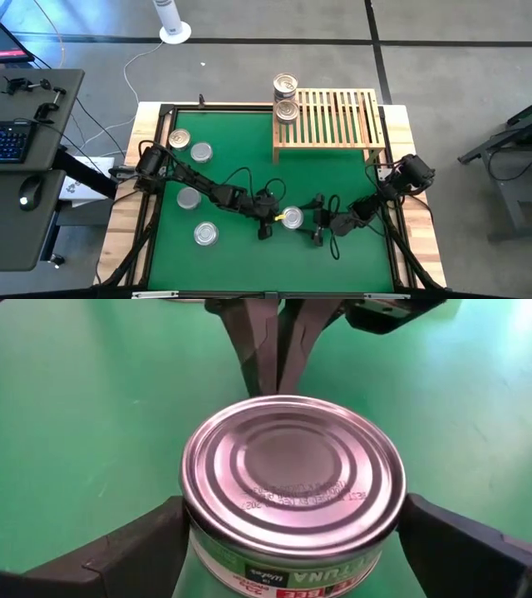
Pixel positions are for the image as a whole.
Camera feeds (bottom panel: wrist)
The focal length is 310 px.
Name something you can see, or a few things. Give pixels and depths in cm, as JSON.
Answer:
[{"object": "tin", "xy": [292, 504], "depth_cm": 9.4}]

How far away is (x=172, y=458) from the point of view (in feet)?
0.513

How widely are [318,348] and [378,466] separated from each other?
175mm

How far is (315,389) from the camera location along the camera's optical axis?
0.687 ft

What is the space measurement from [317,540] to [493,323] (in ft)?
1.160

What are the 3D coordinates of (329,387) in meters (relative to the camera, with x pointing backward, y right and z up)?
(-0.210, 0.043, 0.041)

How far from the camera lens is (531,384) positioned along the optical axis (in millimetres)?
225

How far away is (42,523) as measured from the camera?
4.96 inches

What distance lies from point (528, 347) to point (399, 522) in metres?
0.279

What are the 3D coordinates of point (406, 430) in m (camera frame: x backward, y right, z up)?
(-0.180, 0.082, 0.010)

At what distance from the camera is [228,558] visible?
0.299ft

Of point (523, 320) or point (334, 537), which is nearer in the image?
point (334, 537)

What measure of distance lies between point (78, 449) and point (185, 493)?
0.097 meters

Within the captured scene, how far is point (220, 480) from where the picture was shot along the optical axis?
0.099 meters

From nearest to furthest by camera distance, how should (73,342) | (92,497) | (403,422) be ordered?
(92,497) → (403,422) → (73,342)

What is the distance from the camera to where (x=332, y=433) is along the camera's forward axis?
0.116 metres

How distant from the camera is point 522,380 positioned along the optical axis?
22.8 cm

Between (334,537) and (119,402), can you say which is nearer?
(334,537)
